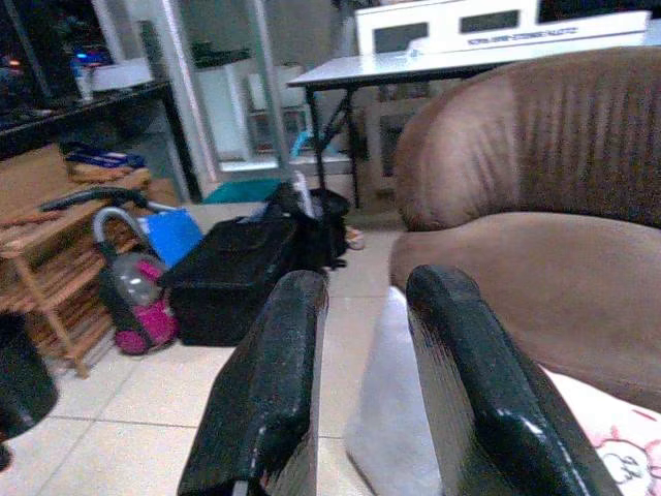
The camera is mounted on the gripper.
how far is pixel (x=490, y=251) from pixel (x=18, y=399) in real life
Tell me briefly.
Pixel (x=18, y=399) and pixel (x=490, y=251) are 1244 millimetres apart.
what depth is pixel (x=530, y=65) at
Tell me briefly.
In camera coordinates, pixel (x=530, y=65) has a depth of 1047 millimetres.
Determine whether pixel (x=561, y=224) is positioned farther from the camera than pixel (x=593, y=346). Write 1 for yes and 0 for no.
1
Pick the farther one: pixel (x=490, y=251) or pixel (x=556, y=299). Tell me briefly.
Of pixel (x=490, y=251) and pixel (x=556, y=299), the more distant from the viewpoint is pixel (x=490, y=251).
